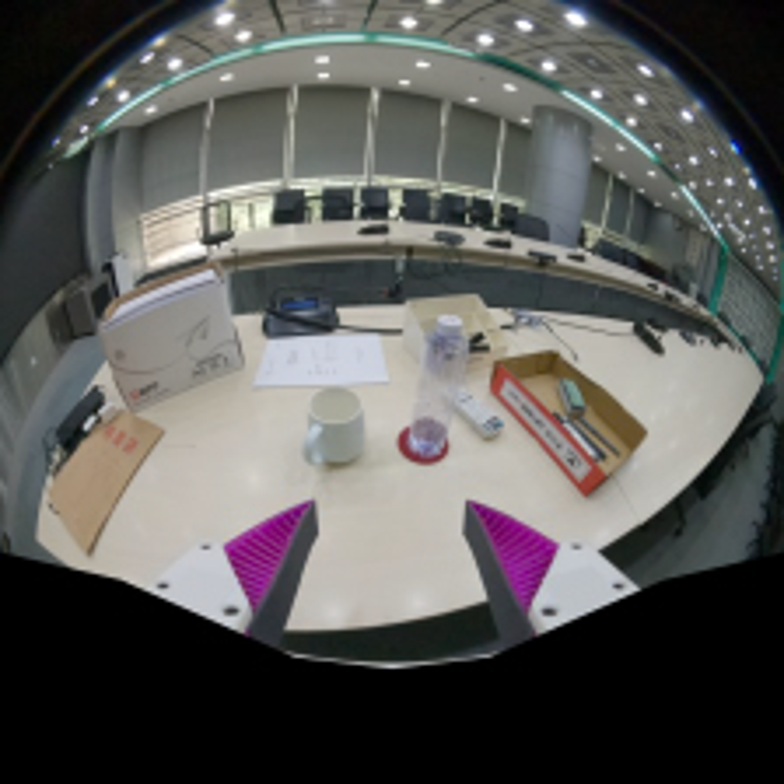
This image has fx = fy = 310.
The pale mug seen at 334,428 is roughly 3.0 inches across.
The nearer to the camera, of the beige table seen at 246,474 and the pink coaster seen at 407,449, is the beige table.
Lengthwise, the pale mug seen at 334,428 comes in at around 4.5 inches.
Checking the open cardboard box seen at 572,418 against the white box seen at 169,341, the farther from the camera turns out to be the open cardboard box.
